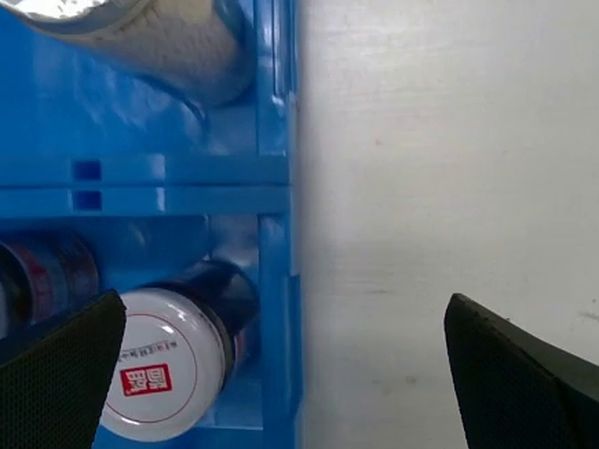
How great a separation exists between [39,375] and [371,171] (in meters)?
0.215

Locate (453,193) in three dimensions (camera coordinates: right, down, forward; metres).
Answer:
(0.082, -0.016, 0.286)

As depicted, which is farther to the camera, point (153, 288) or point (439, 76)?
point (439, 76)

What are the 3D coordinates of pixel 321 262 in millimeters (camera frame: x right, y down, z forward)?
(12, 21, 297)

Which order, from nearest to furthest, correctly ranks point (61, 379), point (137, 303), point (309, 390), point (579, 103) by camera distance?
point (61, 379) < point (137, 303) < point (579, 103) < point (309, 390)

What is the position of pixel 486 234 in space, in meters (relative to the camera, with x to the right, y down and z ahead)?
(0.099, 0.006, 0.285)

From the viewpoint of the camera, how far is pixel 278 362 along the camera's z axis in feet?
0.815

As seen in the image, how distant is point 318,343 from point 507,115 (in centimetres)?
15.9

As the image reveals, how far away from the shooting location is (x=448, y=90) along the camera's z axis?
284 mm

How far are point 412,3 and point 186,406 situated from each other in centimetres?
22.6

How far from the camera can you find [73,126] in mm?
310

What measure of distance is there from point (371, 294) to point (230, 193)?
0.383 ft

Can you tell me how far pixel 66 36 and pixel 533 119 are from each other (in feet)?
0.734

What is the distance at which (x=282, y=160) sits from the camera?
0.774ft

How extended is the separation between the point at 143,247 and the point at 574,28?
0.845 feet

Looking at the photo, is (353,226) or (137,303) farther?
(353,226)

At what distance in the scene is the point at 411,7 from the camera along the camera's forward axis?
0.284 m

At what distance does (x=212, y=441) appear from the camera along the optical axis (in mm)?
291

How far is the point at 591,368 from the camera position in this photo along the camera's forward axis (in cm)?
9.3

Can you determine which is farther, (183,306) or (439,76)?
(439,76)

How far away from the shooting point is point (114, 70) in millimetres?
305

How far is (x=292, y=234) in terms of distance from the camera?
9.67 inches

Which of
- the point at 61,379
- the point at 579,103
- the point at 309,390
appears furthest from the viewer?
the point at 309,390
